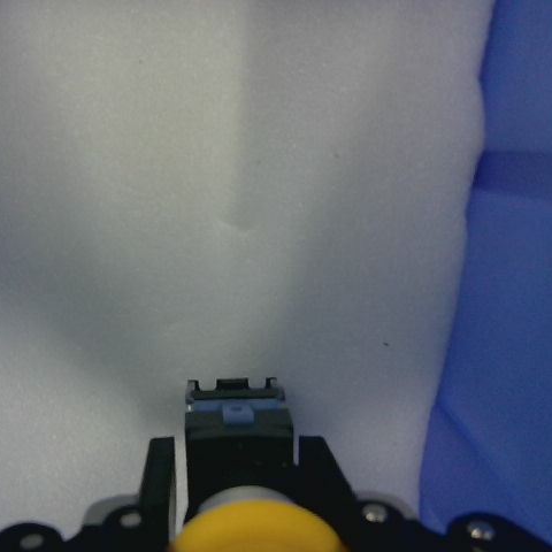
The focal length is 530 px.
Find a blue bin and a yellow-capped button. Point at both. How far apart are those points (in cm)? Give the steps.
Blue bin: pixel (495, 443), depth ≈ 15.0 cm
Yellow-capped button: pixel (248, 526), depth ≈ 11.2 cm
Difference across the image ≈ 7.3 cm
Depth difference = 15.0 − 11.2 = 3.8 cm
Total distance = √(difference across the image² + depth difference²) = √(7.3² + 3.8²) = 8.2 cm
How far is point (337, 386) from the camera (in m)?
0.182
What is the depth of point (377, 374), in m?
0.180
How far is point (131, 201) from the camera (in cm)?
17.0
